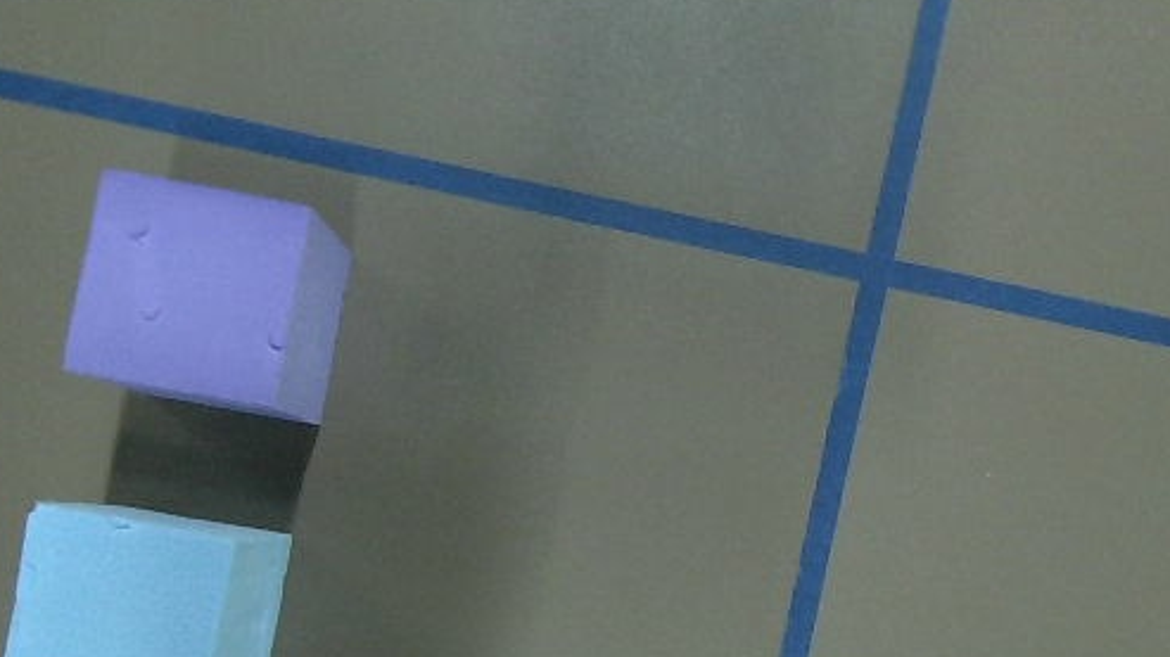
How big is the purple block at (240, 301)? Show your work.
Real span ≈ 7.9 cm
Opposite edges: (81, 271), (337, 320)
Apparent span = √((337 - 81)² + (320 - 271)²) = 261 px
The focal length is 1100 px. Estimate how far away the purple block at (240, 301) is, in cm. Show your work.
Distance from the camera = focal length × real span / apparent span = 1100 × 7.9 / 261 = 33.3 cm
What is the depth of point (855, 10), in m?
0.39
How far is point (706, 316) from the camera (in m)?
0.38
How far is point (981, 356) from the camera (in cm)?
38.8
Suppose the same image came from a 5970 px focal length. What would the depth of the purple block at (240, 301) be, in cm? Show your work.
Distance from the camera = focal length × real span / apparent span = 5970 × 7.9 / 261 = 180.7 cm
